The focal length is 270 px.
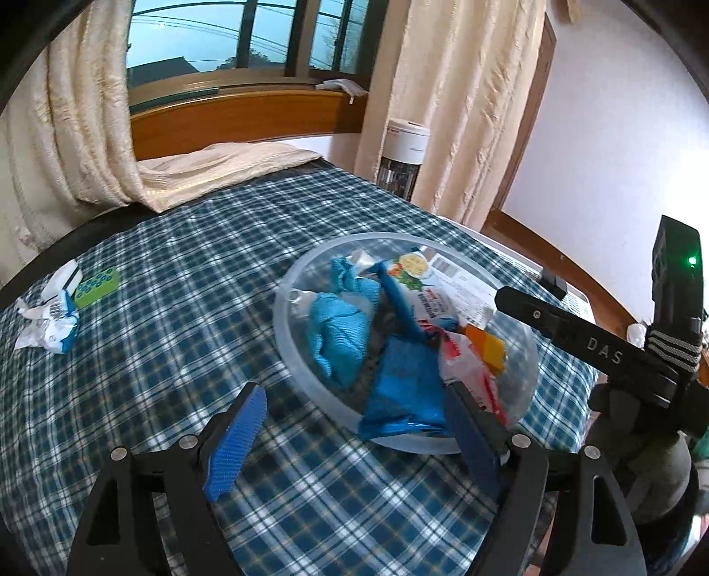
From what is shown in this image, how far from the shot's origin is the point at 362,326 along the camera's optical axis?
182 millimetres

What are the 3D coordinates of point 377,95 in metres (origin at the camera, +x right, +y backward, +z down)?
(0.048, -0.475, -0.491)

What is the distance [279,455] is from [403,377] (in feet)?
0.306

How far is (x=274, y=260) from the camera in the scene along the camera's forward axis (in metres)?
0.278

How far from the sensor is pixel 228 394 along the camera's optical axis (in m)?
0.174

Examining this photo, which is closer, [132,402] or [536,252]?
[132,402]

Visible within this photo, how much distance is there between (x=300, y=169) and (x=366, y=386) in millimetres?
459

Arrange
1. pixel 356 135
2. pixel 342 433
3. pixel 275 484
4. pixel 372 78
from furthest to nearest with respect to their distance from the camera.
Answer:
pixel 356 135
pixel 372 78
pixel 342 433
pixel 275 484

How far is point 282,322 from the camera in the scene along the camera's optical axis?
0.607 ft

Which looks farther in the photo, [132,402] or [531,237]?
[531,237]

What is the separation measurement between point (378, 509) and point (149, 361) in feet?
0.666

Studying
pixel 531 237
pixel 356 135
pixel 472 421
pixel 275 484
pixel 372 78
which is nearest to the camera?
pixel 472 421

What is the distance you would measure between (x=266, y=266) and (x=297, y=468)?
0.199 m

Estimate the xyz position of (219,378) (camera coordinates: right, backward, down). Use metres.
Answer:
(-0.101, -0.180, 0.050)

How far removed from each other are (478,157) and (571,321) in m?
1.075

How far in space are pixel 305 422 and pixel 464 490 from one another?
12.1 cm

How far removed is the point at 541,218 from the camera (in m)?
2.009

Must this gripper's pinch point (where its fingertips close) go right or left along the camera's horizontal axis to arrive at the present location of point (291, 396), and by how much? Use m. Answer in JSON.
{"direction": "left", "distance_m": 0.046}

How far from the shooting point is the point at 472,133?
0.808m

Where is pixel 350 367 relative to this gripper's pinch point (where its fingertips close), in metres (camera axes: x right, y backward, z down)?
(-0.004, -0.053, 0.003)

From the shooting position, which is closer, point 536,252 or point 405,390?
point 405,390

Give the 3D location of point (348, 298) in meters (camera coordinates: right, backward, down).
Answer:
(-0.006, -0.204, -0.010)

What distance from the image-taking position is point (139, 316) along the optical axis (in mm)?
200

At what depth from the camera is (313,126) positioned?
0.525 metres

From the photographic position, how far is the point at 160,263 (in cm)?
25.3

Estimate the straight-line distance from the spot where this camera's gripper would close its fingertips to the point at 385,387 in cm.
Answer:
2.4

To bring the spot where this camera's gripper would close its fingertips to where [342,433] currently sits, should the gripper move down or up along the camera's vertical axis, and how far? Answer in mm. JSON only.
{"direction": "down", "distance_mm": 46}
